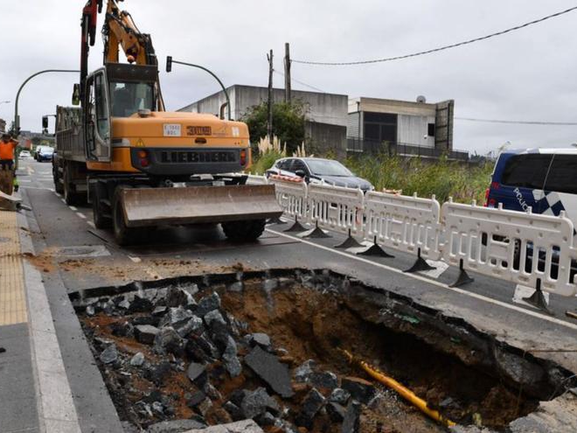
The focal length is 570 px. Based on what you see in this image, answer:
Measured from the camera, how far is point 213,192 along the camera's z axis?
1031cm

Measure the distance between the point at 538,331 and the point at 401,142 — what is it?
130 feet

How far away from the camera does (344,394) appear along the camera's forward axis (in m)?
5.77

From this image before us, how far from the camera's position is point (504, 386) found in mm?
5308

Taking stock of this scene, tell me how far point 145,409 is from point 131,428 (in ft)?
1.79

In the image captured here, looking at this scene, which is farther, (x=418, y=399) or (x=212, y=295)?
(x=212, y=295)

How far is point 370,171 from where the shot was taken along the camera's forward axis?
18.9 metres

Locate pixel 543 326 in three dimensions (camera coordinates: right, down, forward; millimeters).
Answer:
(2704, 1168, 6006)

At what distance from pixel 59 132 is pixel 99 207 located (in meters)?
7.29

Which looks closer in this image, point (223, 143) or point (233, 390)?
point (233, 390)

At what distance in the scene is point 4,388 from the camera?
3987 mm

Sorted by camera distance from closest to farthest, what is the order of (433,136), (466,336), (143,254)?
(466,336), (143,254), (433,136)

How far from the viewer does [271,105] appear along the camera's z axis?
31.4 meters

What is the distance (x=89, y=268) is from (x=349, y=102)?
131 ft

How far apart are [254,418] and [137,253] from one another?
5196 mm

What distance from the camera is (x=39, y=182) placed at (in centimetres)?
2648

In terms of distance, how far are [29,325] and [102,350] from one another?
0.69 meters

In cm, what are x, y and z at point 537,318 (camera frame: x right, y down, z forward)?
(276, 113, 628)

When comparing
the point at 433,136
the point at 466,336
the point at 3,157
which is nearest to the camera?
the point at 466,336

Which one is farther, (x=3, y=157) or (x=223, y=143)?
(x=3, y=157)

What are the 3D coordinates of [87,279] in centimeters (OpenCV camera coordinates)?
(-264, 83, 761)

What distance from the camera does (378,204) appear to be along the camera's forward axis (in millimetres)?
9762

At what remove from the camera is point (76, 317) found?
6057 millimetres
